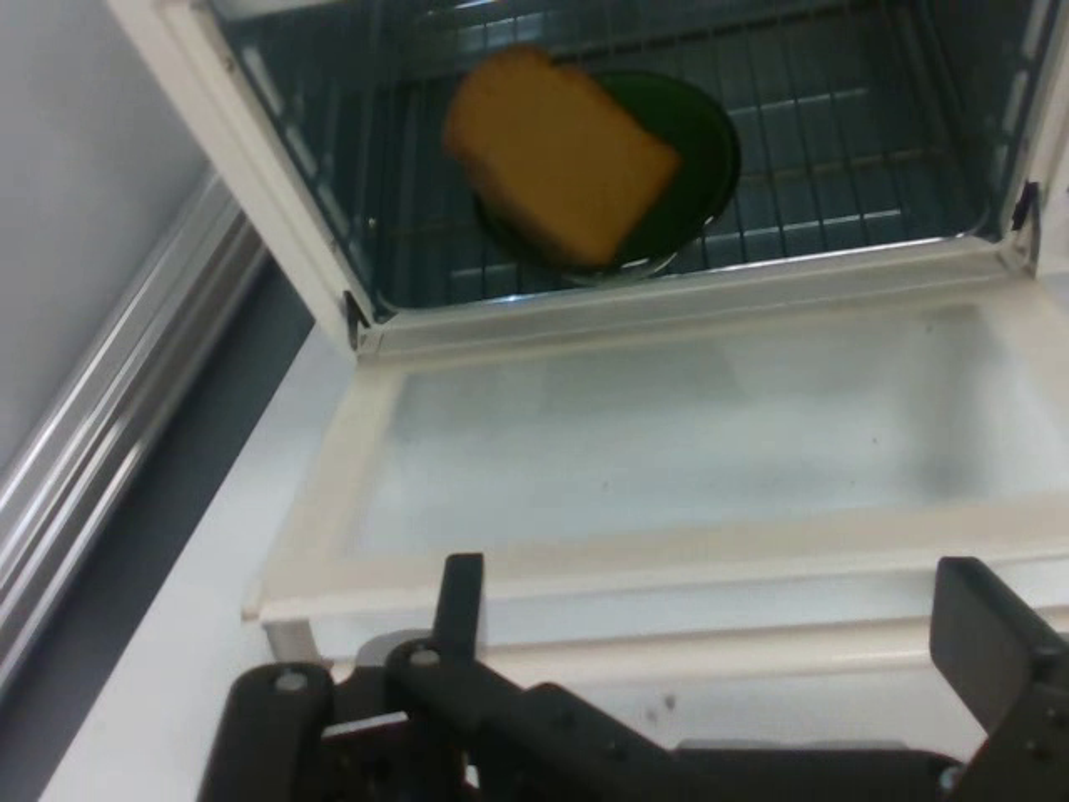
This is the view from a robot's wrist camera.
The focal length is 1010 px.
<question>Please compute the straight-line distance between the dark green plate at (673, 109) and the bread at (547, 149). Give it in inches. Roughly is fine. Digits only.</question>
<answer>3</answer>
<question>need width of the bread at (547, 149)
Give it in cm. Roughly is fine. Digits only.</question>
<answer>13</answer>
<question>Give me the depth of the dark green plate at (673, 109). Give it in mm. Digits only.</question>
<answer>617</answer>
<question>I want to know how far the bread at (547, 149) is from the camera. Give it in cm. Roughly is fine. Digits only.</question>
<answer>60</answer>
